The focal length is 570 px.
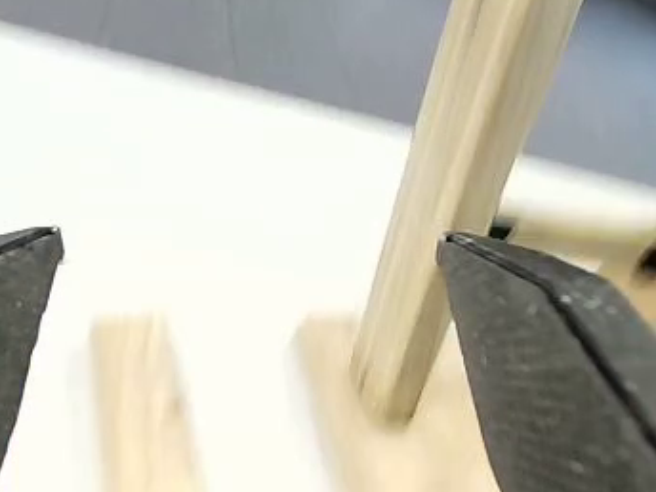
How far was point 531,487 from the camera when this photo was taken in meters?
0.073

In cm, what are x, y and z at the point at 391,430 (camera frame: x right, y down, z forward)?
(2.8, 8.4, 27.4)

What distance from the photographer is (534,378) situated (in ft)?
0.237

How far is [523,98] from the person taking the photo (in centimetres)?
17.7

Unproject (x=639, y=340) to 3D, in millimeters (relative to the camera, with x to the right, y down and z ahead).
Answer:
(33, 10, 66)

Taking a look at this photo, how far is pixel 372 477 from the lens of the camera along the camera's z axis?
0.262m

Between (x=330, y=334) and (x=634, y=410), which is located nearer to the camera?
(x=634, y=410)

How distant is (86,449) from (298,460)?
93 mm

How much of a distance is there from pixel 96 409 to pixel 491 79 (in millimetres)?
199

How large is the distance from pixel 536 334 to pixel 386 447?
8.34 inches

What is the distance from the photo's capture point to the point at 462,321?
94mm

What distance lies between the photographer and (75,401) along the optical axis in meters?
0.237

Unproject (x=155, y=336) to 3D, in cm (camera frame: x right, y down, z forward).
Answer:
(-8.3, 4.4, 27.2)

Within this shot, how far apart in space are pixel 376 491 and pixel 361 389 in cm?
4.5

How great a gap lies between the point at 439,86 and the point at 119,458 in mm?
185

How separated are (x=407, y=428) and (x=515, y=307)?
21.1 centimetres

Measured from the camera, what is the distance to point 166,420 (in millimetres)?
247

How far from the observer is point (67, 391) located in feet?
0.785

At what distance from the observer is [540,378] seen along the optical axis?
7.1cm
